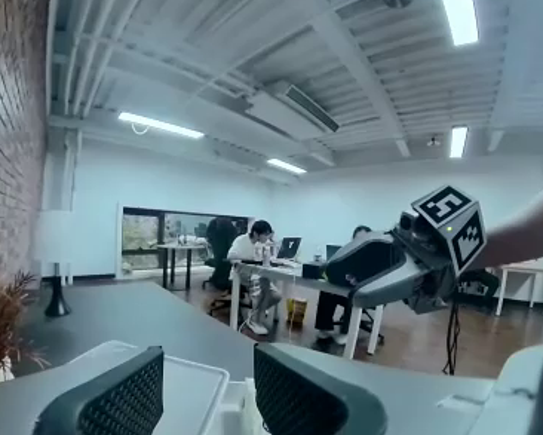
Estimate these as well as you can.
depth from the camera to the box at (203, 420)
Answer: Roughly 8.8 in from the viewpoint.
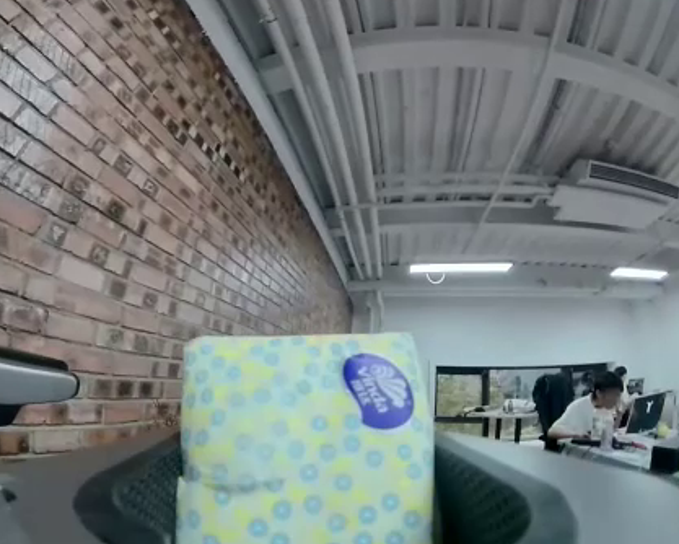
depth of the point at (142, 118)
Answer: Roughly 20.9 in from the viewpoint.
